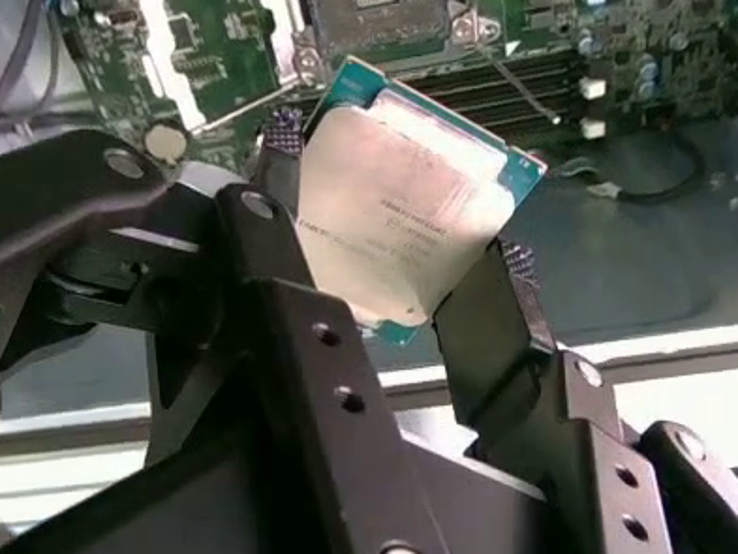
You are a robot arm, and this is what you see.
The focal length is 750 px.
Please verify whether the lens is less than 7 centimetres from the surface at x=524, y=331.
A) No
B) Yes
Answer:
A
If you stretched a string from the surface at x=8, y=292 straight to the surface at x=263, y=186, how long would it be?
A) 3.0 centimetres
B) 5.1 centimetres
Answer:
B
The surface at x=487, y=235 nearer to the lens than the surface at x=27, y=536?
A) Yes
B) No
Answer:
B
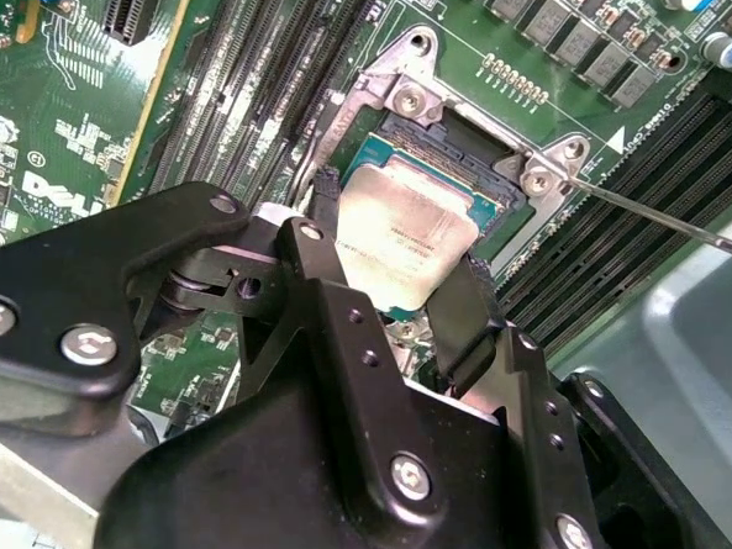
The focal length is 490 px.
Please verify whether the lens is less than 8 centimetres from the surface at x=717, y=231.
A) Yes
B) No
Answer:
B
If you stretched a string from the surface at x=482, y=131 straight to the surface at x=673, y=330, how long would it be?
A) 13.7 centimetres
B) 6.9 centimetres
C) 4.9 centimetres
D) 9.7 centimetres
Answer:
D
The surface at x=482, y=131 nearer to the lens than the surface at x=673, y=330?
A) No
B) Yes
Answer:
B
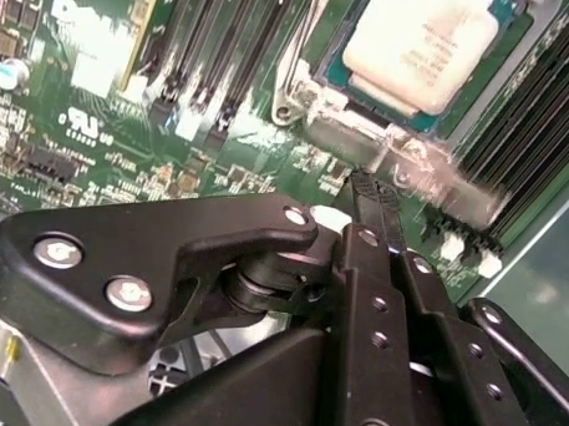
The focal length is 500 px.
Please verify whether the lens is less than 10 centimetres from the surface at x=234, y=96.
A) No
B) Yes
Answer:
A
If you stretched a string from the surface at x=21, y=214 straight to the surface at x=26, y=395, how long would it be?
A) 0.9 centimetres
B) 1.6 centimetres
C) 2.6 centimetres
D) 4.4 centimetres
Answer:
C
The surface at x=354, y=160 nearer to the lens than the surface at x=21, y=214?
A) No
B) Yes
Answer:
A
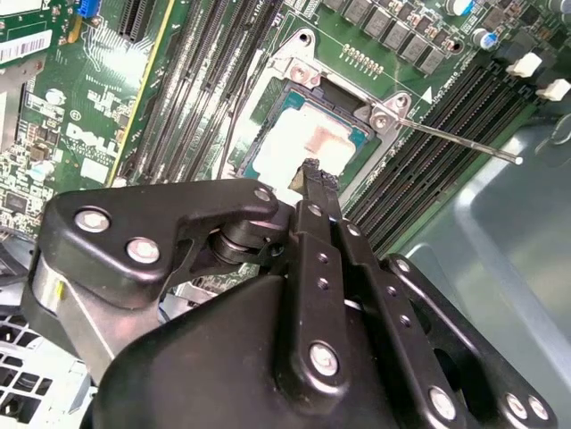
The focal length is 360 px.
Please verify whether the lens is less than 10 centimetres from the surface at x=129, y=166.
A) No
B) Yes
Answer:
A
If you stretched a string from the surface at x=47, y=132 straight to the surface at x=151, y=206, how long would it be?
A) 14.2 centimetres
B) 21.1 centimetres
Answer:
A
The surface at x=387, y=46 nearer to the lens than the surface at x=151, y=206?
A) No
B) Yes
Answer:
A
